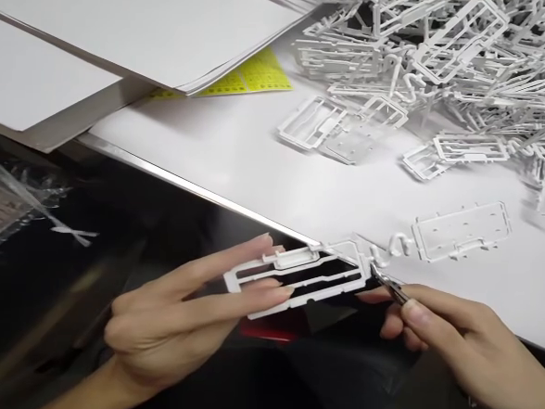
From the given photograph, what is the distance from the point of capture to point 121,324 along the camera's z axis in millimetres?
187

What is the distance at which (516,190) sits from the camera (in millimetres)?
316

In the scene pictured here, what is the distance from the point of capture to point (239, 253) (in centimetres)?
18.7

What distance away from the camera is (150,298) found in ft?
0.657

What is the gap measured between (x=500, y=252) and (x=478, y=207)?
0.465 feet

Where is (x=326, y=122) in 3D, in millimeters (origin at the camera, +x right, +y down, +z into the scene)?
(56, -112, 291)

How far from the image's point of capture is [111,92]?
25.4 centimetres

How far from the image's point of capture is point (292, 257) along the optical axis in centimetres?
19.2

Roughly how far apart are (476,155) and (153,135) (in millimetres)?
326

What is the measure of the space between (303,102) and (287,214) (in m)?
0.158

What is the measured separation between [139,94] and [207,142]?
0.256ft

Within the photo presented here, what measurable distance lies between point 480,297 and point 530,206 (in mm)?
168

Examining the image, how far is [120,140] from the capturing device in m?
0.267

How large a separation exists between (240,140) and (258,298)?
0.184 metres

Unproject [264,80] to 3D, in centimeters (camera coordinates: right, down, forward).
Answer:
(-0.7, -17.4, 30.2)

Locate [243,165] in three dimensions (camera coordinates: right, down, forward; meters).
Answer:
(-0.025, -0.048, 0.276)

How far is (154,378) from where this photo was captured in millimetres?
207

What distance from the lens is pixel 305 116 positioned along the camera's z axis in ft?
0.957
